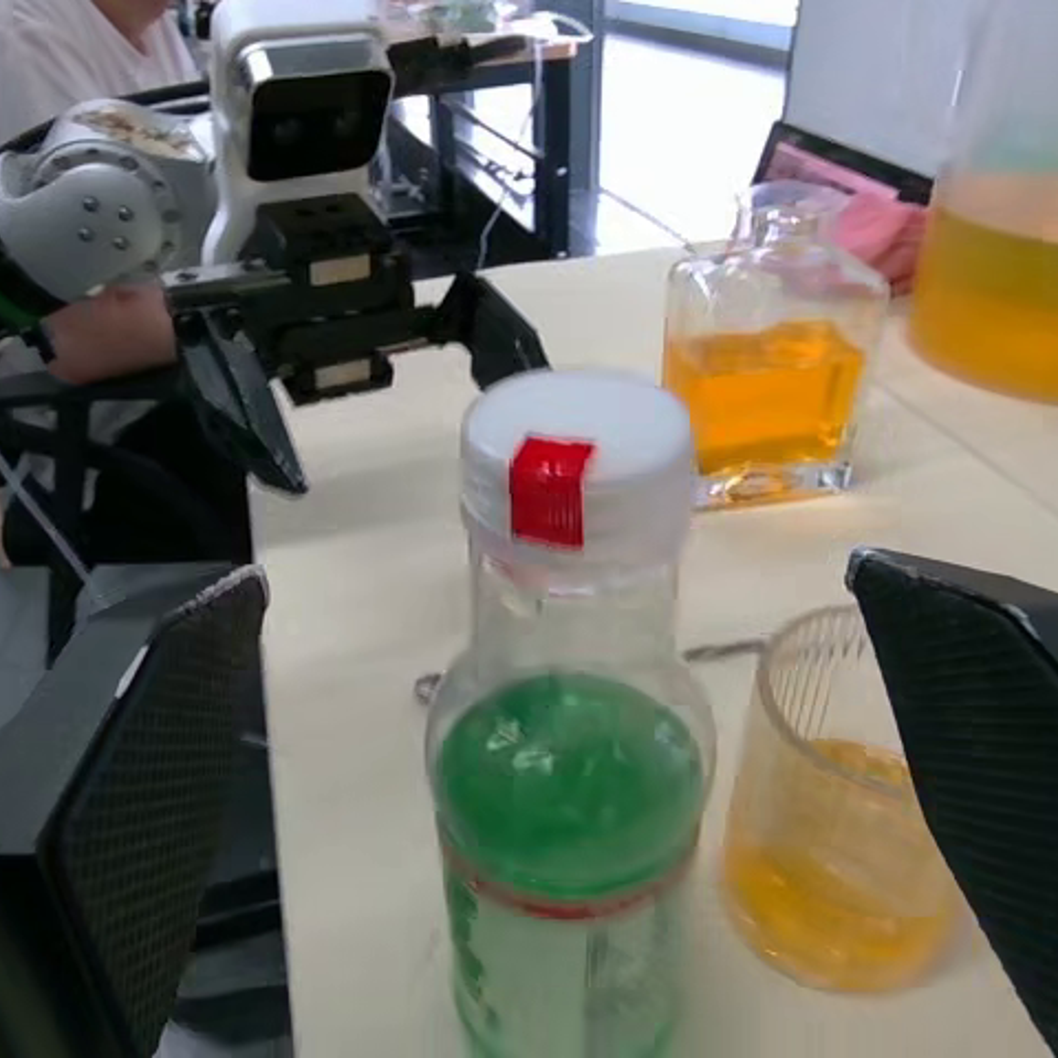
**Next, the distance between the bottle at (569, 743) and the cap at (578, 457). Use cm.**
6.0 cm.

